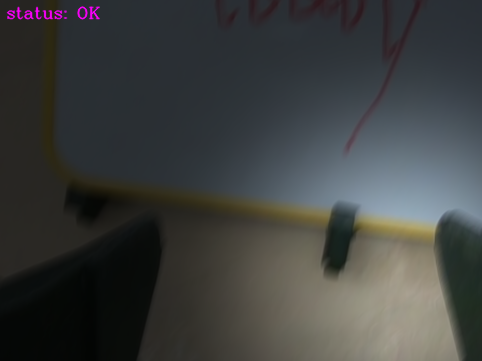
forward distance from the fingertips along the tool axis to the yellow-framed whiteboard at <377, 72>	0.108 metres
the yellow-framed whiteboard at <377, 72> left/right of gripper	right
